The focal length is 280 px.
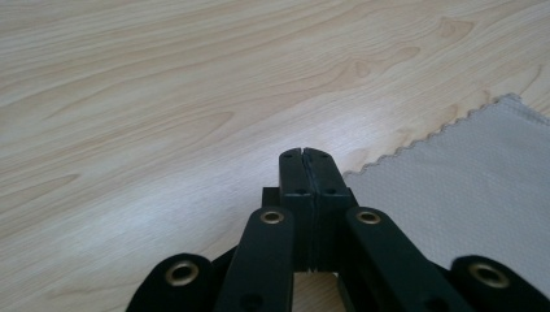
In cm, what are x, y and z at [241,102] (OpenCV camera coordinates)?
(-2.3, -3.7, 19.4)

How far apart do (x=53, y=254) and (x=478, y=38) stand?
34.2cm

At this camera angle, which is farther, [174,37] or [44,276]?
[174,37]

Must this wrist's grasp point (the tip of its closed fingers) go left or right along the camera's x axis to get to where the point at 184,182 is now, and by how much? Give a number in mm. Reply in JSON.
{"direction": "left", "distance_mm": 63}

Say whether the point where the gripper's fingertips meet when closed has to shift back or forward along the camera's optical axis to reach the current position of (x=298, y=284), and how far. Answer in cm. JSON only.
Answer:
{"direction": "forward", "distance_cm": 3.4}

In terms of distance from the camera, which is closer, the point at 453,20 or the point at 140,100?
the point at 140,100

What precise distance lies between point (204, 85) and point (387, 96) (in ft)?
0.434

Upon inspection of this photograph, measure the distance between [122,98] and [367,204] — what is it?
0.173m

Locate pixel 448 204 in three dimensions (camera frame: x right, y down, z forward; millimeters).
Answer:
(108, 30, 174)

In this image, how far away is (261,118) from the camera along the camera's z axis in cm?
18.9

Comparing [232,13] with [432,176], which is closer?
[432,176]

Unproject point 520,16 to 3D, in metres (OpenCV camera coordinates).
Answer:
(0.227, -0.129, 0.259)

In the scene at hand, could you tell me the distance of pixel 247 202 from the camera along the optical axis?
16.5 centimetres

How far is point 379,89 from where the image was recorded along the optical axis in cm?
20.9

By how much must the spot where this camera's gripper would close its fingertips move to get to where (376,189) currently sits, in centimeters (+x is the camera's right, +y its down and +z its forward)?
(5.3, 1.3, 6.1)

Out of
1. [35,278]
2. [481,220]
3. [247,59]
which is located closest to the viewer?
[35,278]

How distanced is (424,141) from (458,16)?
0.474 ft

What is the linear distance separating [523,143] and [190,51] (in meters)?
0.249

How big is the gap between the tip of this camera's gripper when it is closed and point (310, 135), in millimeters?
78

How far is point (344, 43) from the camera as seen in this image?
22.6 centimetres

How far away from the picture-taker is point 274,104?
0.641 ft

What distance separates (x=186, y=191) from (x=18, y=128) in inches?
4.44

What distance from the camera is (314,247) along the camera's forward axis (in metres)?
0.084

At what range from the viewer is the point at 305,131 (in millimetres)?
188

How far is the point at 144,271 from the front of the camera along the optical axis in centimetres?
14.5

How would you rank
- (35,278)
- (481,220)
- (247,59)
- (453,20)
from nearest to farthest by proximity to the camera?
(35,278)
(481,220)
(247,59)
(453,20)

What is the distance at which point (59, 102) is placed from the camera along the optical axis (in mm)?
182
